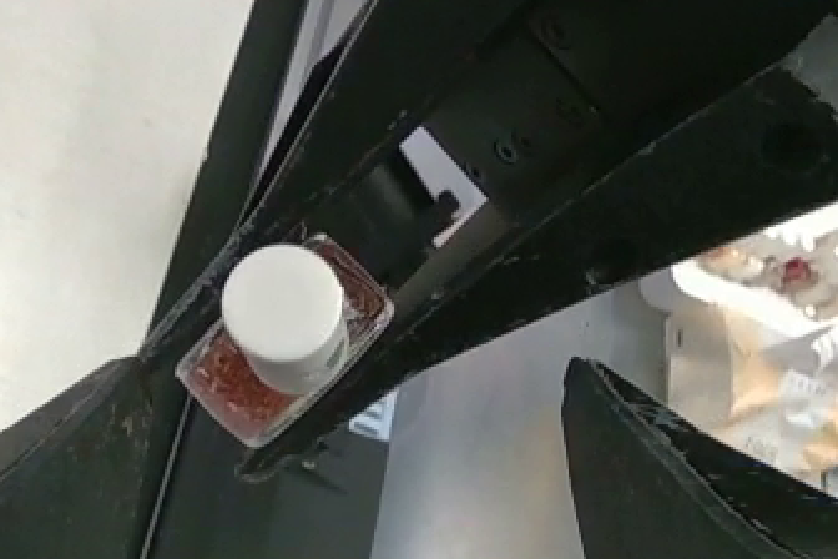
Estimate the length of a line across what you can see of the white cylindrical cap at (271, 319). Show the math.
Physical size ≈ 1.6 cm
Edges: (223, 319), (342, 319)
Size in pixels = 342 - 223 = 119 px
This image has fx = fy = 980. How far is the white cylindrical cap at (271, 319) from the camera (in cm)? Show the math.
Distance from the camera = focal length * physical size / size in pixels = 980 * 1.6 / 119 = 13.2 cm
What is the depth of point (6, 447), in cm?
10.4
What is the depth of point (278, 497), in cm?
57.3
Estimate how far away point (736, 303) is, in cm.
79.0
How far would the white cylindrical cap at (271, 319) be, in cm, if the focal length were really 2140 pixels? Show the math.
Distance from the camera = focal length * physical size / size in pixels = 2140 * 1.6 / 119 = 28.8 cm
